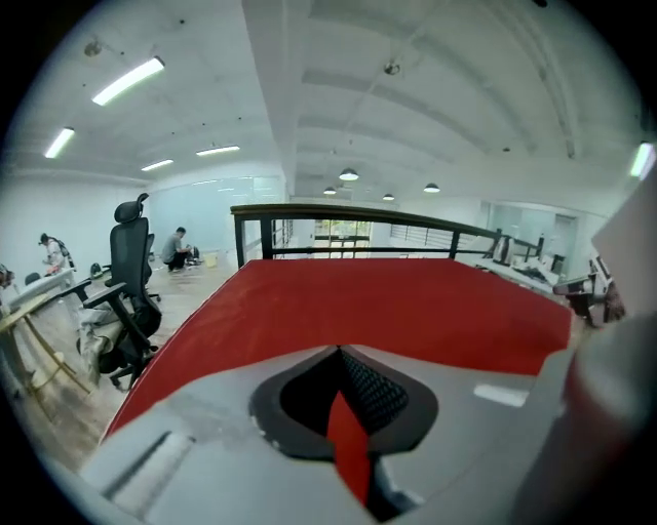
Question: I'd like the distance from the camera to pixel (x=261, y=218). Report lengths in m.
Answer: 0.73 m

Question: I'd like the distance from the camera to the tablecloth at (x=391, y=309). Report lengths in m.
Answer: 0.35 m

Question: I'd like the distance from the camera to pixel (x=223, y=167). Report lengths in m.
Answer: 3.78 m

